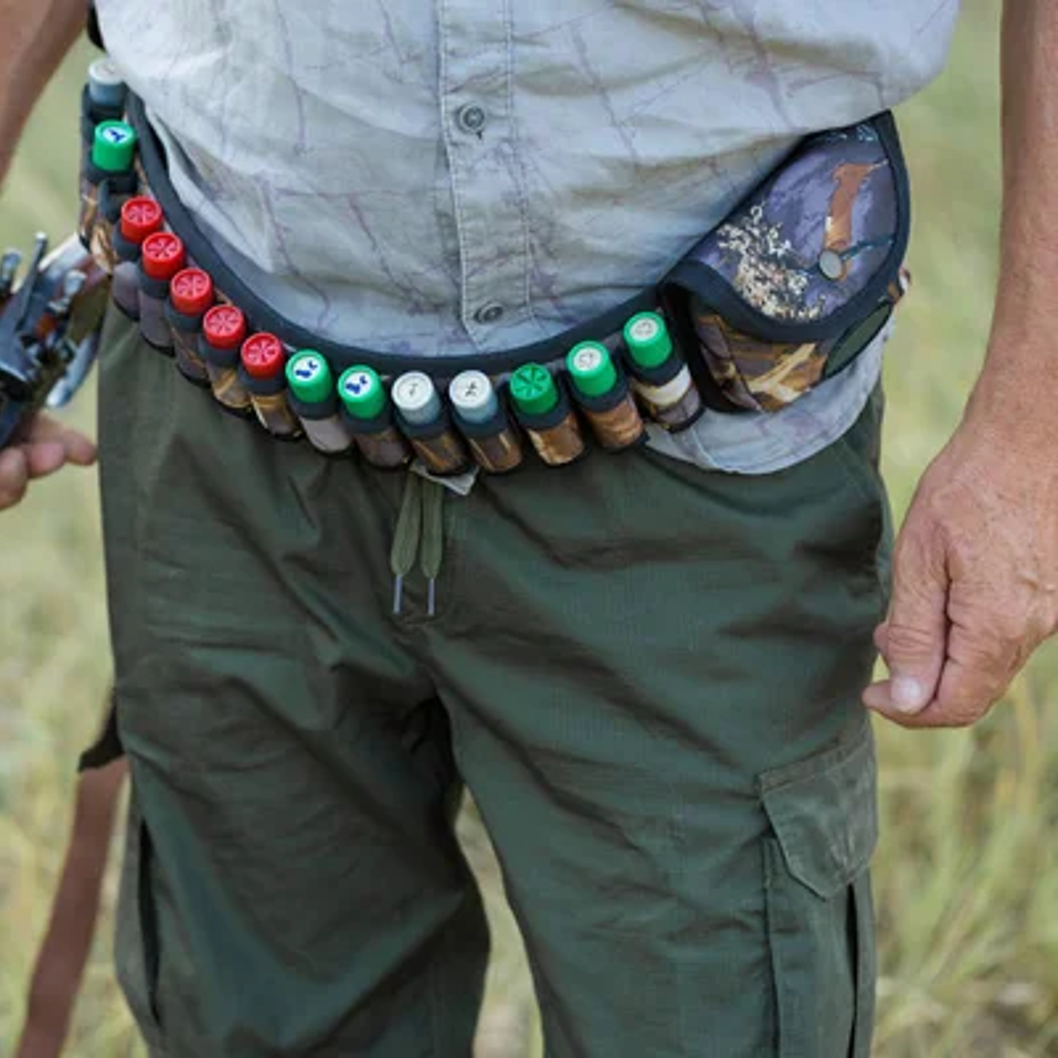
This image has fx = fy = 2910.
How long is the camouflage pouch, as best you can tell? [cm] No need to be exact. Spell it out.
Sixteen centimetres.
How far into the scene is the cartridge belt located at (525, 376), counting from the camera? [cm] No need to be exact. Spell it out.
One hundred forty-three centimetres.
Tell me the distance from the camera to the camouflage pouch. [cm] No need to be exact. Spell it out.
One hundred forty-one centimetres.
